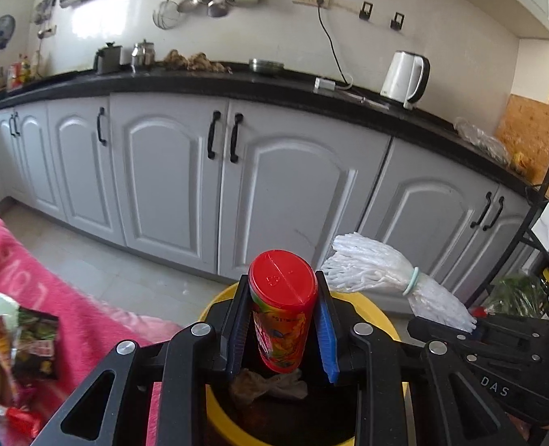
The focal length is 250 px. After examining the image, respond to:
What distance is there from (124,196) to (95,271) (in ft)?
1.35

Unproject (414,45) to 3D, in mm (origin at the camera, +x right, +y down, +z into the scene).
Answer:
(606, -778, 759)

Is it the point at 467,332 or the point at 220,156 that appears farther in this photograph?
the point at 220,156

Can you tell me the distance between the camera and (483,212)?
0.56m

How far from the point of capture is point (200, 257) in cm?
83.6

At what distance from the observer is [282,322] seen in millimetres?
100

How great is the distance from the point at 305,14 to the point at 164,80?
72.1cm

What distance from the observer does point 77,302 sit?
19.5 centimetres

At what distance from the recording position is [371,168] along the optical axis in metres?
0.57

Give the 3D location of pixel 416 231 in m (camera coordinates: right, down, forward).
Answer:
(0.411, 0.023, 0.642)

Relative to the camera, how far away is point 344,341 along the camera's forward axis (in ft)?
0.24

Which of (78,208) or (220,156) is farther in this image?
(78,208)

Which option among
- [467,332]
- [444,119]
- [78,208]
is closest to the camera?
[467,332]

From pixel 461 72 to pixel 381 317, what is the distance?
3.891ft

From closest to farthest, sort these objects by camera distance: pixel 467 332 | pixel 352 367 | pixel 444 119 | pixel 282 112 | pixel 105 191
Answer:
1. pixel 352 367
2. pixel 467 332
3. pixel 282 112
4. pixel 105 191
5. pixel 444 119

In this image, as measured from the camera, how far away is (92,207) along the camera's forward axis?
0.81 meters

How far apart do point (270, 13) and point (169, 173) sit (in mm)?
823

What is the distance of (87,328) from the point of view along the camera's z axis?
0.18 meters

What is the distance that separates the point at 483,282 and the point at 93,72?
6.464 ft

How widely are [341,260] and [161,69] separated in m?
1.06

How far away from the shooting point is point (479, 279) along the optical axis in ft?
2.26

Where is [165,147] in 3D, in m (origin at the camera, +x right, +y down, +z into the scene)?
(-0.302, -0.210, 0.626)
